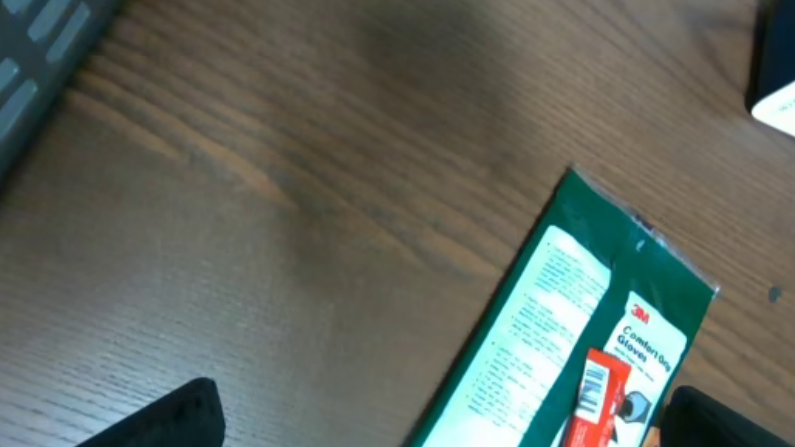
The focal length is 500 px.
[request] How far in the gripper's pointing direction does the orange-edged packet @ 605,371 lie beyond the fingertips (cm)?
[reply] 16.5 cm
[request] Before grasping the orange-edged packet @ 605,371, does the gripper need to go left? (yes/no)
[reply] no
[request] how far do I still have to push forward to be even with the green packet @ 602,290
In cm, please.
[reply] 19.4 cm
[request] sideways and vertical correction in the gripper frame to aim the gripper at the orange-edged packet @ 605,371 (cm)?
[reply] 9.6 cm to the right, then 13.4 cm down
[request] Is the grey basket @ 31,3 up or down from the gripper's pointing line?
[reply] up
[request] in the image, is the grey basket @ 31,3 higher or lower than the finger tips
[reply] higher
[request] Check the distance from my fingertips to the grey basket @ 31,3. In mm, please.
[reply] 181 mm
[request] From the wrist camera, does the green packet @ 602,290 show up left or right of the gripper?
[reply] right
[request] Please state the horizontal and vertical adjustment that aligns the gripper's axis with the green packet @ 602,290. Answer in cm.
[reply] 9.7 cm to the right, then 9.4 cm down
